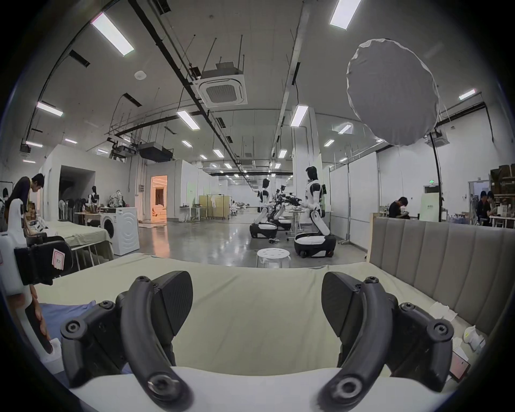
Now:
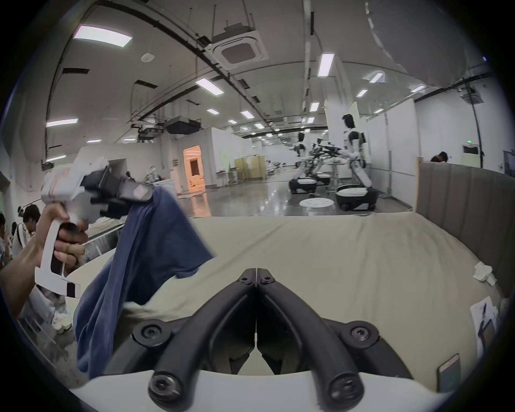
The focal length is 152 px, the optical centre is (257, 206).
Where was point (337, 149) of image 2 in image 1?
[297, 199]
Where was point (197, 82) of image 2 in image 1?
[178, 112]
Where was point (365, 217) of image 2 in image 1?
[318, 270]
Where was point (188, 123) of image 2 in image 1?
[161, 151]
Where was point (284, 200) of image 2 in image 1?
[245, 242]
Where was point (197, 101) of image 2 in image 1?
[174, 130]
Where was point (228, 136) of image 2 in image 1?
[196, 171]
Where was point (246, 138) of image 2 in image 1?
[214, 176]
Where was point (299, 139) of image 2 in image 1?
[264, 185]
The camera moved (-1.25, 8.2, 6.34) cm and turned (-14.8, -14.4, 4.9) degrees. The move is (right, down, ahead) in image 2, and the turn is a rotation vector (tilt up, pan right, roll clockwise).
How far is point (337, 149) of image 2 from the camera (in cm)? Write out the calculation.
Same point in image 1: (297, 199)
Lens distortion: too large to triangulate
Depth ≈ 190.4 cm
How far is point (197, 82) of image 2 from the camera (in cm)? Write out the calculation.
Same point in image 1: (178, 112)
Lens distortion: too large to triangulate
Depth ≈ 293.9 cm
